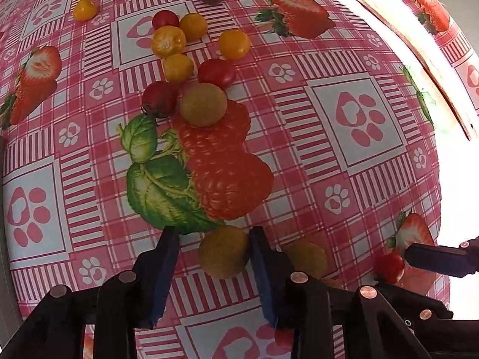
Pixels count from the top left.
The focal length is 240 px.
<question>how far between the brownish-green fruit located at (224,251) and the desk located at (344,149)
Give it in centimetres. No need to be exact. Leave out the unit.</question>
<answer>10</answer>
